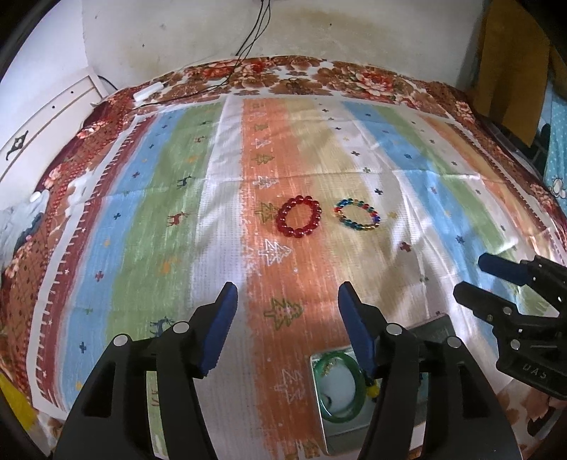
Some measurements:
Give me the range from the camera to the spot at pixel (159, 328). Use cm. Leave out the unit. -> 20
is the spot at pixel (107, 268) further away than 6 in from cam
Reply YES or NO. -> YES
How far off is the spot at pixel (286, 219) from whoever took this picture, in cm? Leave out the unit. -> 31
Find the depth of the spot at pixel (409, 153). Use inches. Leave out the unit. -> 17
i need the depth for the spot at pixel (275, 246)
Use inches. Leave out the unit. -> 11
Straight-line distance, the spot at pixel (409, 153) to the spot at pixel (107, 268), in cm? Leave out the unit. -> 65
